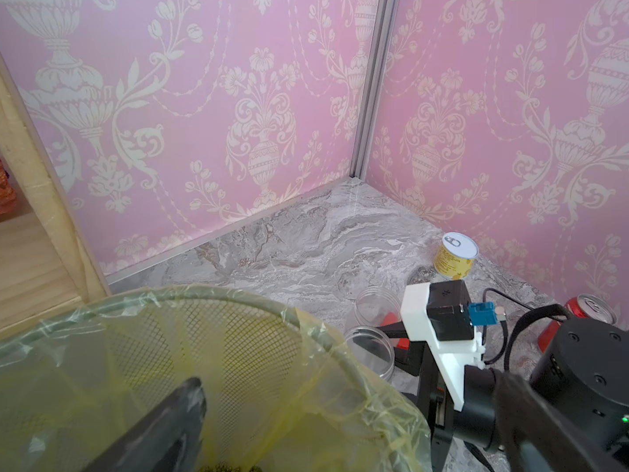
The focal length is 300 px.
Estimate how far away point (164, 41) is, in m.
0.43
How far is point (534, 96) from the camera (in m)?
0.57
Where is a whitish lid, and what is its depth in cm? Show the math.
Location: (461, 246)
Opposite edges: (443, 237), (477, 254)
Size in the image = sqrt((477 - 443)^2 + (254 - 237)^2) = 38 px
Physical size ≈ 7.4 cm
Distance from the camera = focal length * physical size / size in the image = 300 * 7.4 / 38 = 58.4 cm
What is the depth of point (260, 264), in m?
0.57
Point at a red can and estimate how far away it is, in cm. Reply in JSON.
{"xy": [584, 305], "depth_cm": 45.3}
